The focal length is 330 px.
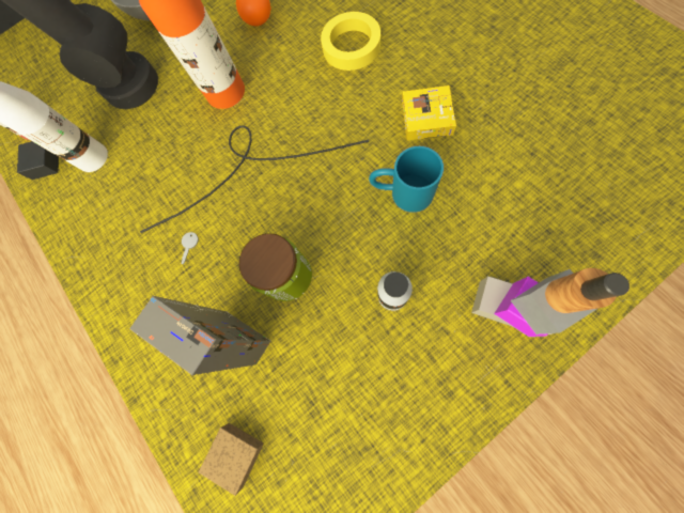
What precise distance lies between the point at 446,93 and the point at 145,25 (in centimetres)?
64.3

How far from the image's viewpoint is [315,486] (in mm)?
446

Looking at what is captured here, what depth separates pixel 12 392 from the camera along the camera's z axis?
4.005 ft

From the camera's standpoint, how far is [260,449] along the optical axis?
45.8 centimetres

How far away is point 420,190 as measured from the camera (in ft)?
1.496

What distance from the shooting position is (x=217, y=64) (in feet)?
1.771

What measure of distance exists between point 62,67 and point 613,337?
1.627 m

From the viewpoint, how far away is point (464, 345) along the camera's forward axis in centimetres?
47.1

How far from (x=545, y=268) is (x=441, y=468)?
1.028 feet

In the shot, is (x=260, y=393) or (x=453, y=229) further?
(x=453, y=229)

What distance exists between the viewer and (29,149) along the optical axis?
0.610 m

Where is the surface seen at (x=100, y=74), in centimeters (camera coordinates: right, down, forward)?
(-41.5, -31.4, 57.1)

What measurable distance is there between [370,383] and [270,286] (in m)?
0.200

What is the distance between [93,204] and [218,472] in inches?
19.74

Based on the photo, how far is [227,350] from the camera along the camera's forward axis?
1.213ft

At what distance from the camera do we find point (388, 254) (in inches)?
20.34

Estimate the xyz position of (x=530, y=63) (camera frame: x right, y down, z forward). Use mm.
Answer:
(327, -335, 576)

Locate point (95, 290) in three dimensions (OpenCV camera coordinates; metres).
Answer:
(-0.412, 0.056, 0.555)

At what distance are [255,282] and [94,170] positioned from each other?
0.447 m
